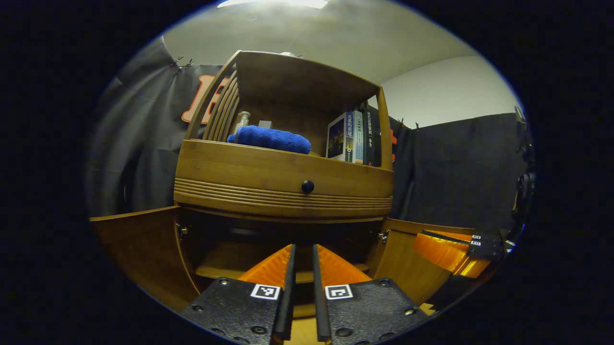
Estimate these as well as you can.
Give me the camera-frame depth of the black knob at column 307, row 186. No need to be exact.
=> 29 cm
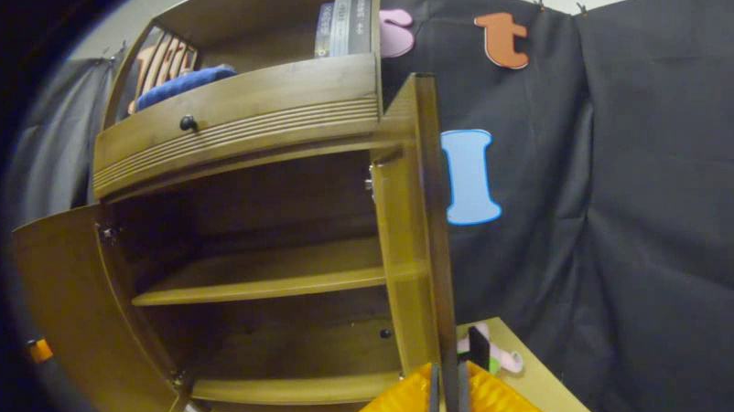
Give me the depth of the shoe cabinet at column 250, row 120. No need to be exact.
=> 36 cm
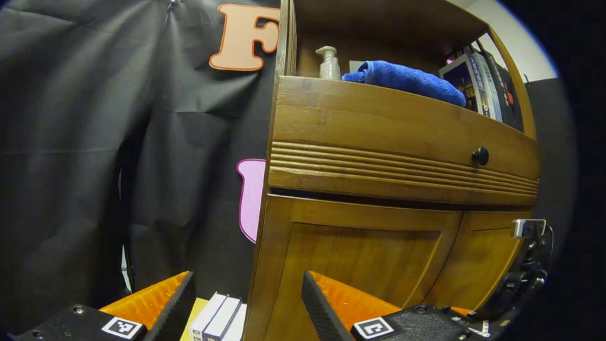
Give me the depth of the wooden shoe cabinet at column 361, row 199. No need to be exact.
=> 24 cm
